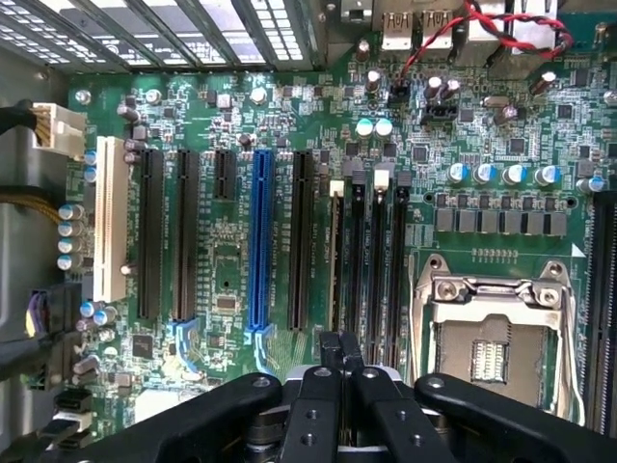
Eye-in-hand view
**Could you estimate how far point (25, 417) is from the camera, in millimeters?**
203 millimetres.

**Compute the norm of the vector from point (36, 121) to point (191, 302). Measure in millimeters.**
111 millimetres.

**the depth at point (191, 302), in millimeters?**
200 millimetres.

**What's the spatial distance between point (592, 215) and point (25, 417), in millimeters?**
308 millimetres.

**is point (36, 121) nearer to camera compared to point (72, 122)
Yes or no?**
Yes.

